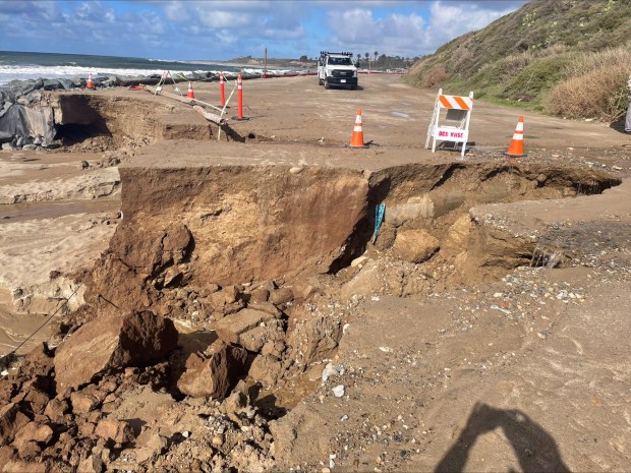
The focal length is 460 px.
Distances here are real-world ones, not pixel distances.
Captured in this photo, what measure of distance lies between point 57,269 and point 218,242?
2.69 meters

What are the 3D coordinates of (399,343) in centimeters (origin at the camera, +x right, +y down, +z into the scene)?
(75, 96, 416)

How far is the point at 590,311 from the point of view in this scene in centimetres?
417

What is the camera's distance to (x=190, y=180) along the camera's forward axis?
6336 millimetres

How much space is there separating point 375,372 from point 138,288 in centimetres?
391

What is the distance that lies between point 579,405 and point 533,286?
1.62 m

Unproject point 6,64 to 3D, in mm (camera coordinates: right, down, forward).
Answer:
(-29234, -16279, 43844)

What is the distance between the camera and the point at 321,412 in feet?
11.2

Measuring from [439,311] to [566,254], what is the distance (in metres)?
1.70

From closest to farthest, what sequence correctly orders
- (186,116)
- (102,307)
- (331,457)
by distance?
1. (331,457)
2. (102,307)
3. (186,116)

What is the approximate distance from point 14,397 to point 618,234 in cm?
660

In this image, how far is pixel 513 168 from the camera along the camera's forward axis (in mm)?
7508

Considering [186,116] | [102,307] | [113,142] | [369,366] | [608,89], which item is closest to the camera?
[369,366]

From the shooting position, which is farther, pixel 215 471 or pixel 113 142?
pixel 113 142

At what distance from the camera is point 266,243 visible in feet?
21.9

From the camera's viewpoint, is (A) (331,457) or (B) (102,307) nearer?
(A) (331,457)

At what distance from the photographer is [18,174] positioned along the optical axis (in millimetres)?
12055

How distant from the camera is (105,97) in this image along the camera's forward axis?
15.0 metres

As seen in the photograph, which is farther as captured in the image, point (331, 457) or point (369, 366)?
point (369, 366)

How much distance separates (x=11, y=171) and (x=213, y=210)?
8.86 metres

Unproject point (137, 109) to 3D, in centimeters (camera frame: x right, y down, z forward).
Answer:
(-550, -394, 1434)

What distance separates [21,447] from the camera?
364 centimetres

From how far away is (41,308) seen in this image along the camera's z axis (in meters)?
6.61
